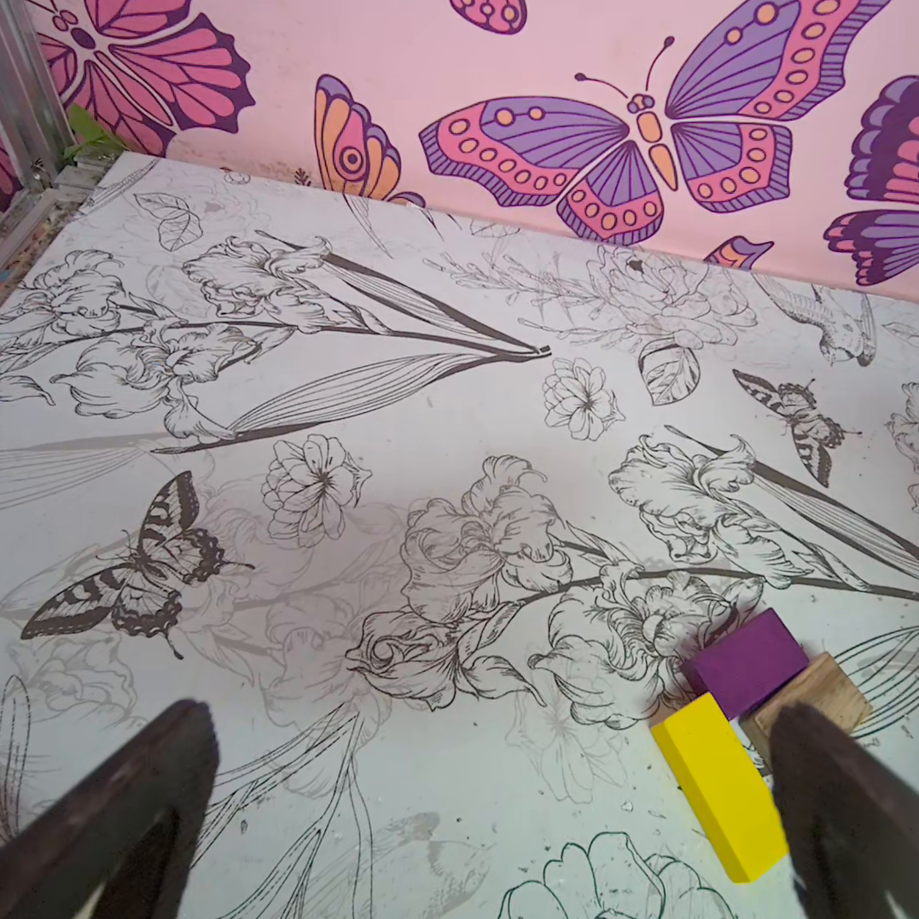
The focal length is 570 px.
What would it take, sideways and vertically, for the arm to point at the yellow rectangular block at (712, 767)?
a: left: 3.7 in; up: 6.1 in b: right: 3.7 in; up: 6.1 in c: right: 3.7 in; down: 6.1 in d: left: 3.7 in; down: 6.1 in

c

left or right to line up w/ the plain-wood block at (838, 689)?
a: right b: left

a

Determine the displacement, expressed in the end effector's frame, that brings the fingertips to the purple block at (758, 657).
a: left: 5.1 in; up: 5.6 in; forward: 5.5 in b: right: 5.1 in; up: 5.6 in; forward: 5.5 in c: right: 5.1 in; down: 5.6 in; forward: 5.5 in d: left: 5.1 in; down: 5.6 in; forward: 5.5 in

c

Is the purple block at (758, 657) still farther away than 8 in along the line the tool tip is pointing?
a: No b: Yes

a

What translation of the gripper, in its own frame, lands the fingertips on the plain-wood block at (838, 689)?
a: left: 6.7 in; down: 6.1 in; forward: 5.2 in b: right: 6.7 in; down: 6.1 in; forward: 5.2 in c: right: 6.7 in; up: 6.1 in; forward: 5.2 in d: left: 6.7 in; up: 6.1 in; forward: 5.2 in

b

